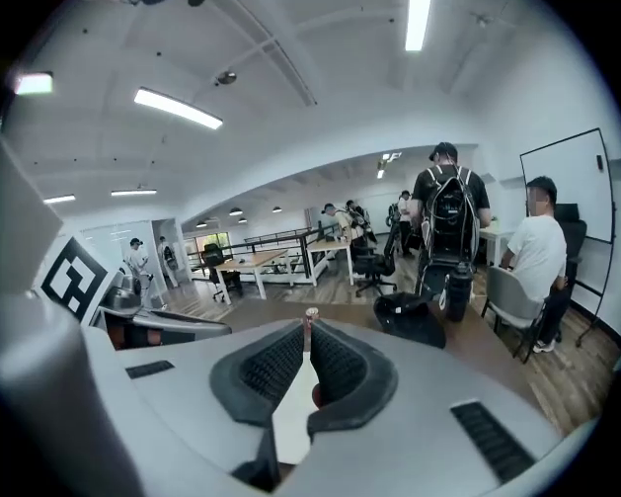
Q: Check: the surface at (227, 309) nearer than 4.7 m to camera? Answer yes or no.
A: yes
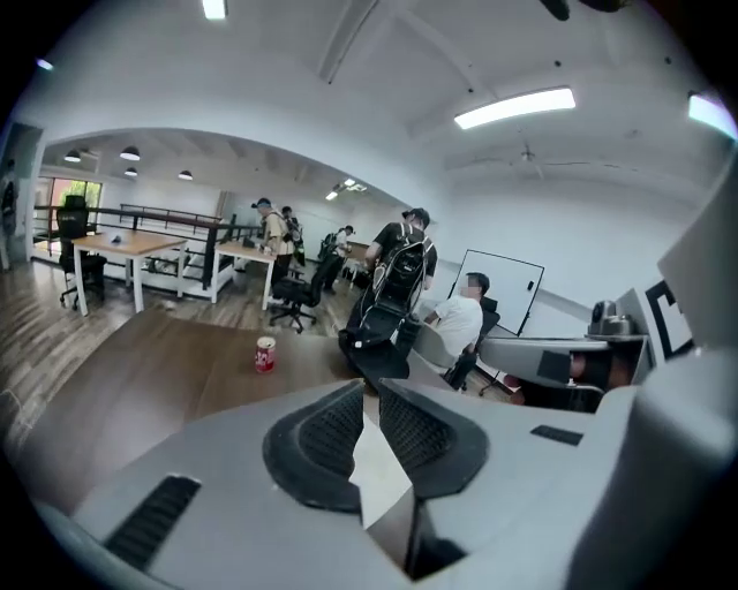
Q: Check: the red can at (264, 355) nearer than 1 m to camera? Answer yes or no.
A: yes
